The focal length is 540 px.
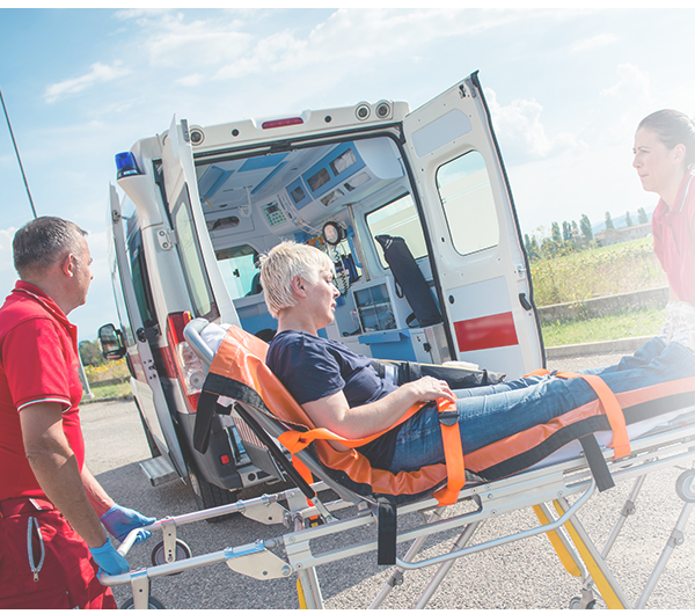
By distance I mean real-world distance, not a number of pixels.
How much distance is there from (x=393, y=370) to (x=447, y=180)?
6.73ft

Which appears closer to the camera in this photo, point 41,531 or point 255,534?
point 41,531

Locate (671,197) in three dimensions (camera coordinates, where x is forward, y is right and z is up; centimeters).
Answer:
(233, 140, 47)

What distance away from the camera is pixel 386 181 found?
5586 millimetres

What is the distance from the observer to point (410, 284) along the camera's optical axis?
5.32 m

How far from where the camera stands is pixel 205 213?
7.07 m

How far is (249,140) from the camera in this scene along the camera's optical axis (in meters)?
3.81

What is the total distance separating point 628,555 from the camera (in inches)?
103

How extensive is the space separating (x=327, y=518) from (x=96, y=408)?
41.8 ft

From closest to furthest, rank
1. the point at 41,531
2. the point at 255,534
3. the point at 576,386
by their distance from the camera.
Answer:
the point at 41,531
the point at 576,386
the point at 255,534

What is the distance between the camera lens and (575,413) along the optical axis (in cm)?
198

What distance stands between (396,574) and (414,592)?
61cm

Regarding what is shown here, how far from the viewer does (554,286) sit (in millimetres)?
10289

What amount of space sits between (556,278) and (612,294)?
1142 mm

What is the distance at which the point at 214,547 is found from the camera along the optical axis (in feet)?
12.1

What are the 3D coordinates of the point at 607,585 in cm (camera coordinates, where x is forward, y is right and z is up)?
(192, 92, -99)

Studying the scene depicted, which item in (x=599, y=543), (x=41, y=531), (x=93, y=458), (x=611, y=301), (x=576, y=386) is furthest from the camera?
(x=611, y=301)

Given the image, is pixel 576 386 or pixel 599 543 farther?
pixel 599 543

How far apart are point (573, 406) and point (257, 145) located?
9.28ft

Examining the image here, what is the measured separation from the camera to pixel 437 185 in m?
4.32

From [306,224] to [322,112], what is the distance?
11.1ft

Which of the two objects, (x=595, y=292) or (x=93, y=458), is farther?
(x=595, y=292)

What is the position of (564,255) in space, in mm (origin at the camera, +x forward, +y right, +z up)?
(11859, 4776, 1133)
